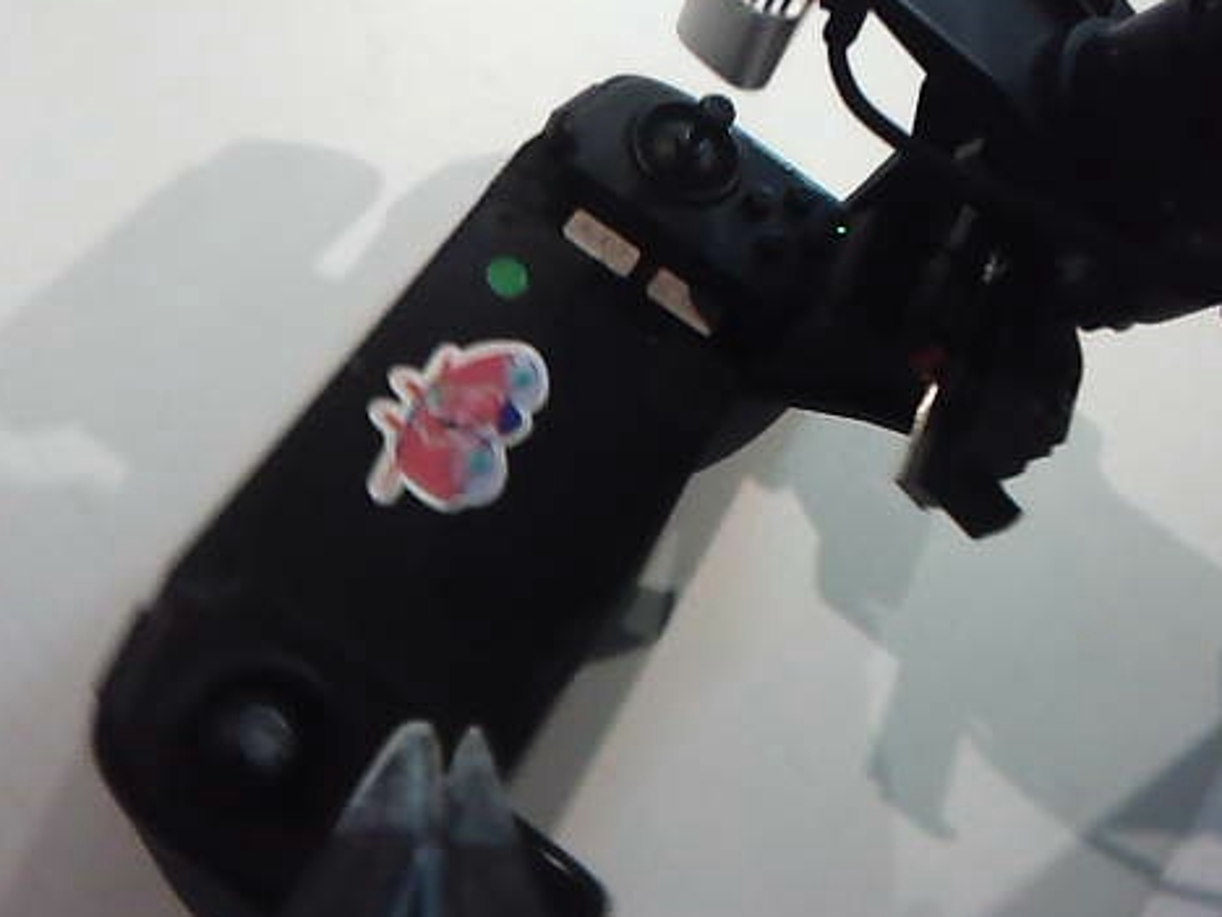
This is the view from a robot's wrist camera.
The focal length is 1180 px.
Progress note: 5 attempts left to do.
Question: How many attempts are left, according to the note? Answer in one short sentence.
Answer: There are 5 attempts left.

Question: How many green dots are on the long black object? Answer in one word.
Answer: One

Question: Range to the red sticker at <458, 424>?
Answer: 0.265 metres

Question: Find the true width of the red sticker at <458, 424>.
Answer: 0.036 metres

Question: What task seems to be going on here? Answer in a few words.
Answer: Gripper reaching toward a black device

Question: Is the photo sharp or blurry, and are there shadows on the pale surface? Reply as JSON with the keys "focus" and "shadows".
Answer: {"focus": "blurry", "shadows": true}

